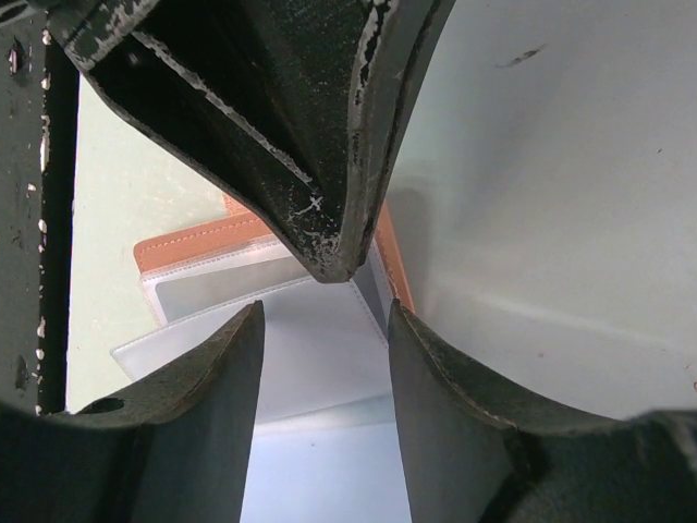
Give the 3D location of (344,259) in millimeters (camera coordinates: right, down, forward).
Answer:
(-1, 0, 119)

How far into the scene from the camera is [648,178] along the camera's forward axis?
142 millimetres

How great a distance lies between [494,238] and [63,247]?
0.620 feet

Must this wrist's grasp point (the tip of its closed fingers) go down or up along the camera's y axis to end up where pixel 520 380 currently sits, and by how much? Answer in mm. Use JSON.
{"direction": "down", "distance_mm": 25}

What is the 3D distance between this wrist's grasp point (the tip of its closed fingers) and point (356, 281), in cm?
1.6

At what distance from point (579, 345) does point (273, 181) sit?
0.376 ft

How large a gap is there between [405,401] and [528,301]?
0.07 metres

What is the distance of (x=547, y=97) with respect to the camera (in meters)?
0.14

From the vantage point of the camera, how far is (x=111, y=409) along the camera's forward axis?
0.07 m

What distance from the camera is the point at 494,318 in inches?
6.42

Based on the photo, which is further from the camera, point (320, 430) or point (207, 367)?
point (320, 430)

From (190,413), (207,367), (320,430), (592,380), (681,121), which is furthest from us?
(320,430)

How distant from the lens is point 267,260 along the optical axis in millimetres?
165

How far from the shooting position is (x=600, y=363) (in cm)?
15.7

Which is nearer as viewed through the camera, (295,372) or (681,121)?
(681,121)

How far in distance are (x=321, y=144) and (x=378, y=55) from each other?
0.03m

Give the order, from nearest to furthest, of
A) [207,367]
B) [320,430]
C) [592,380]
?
[207,367] → [592,380] → [320,430]

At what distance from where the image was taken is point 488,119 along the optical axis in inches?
5.90

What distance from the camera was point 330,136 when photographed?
9.2 cm

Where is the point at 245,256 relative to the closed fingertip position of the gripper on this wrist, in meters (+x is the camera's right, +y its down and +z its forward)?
(-0.029, -0.019, 0.019)

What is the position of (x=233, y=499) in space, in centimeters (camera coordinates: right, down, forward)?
(-2.5, 5.2, 10.0)

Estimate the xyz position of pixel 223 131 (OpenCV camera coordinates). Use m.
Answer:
(-0.029, -0.030, 0.107)

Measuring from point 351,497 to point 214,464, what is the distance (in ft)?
0.41

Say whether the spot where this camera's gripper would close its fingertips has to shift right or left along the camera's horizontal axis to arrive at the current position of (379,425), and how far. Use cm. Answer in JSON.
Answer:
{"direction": "right", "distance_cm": 1.9}

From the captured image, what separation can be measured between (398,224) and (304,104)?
0.08 meters

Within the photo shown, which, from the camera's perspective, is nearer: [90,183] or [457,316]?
[457,316]

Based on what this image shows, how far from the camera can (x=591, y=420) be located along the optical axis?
0.07m
